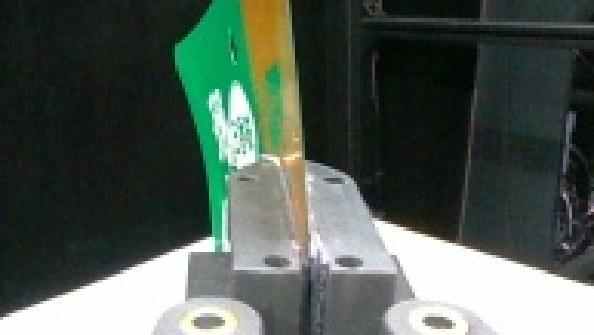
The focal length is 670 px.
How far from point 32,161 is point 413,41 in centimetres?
84.3

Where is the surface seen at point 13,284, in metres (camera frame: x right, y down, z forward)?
(-0.510, 0.211, 1.152)

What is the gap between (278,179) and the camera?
0.112 metres

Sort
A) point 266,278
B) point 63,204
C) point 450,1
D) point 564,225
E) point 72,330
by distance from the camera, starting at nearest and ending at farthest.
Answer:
point 266,278 → point 72,330 → point 63,204 → point 450,1 → point 564,225

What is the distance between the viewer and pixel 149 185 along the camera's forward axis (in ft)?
4.276

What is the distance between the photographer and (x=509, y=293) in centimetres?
52.0

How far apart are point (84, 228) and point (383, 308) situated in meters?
1.220

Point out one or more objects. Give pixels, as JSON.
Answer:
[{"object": "packet", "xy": [253, 56]}]

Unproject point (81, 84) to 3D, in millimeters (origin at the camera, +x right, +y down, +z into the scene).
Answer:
(-384, -148, 1163)

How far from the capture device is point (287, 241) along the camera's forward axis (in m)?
0.089

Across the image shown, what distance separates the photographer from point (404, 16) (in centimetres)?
150.3

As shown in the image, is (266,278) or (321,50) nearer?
(266,278)

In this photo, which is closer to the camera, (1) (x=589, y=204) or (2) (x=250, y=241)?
(2) (x=250, y=241)

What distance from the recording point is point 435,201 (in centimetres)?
159.0

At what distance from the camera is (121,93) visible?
1220mm

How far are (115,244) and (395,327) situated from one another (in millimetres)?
1265

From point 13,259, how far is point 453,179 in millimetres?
953

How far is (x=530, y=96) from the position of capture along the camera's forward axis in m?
1.564
